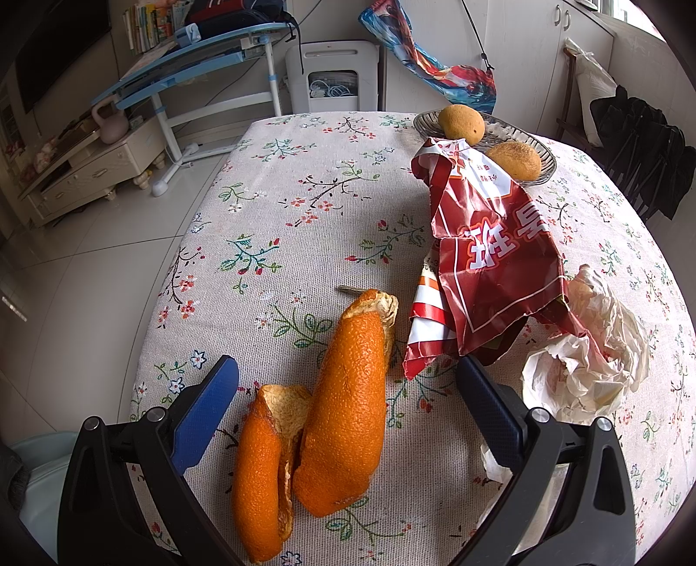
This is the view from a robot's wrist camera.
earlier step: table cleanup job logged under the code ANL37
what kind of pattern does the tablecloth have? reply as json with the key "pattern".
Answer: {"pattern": "floral"}
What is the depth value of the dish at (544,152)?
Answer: 0.201 m
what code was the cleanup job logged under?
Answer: ANL37
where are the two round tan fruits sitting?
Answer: they're on the glass-looking plate at the far end of the table.
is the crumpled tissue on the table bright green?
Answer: no, it's white
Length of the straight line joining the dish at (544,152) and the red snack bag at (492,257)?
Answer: 0.205 m
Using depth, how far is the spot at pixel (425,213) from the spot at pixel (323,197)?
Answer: 0.069 m
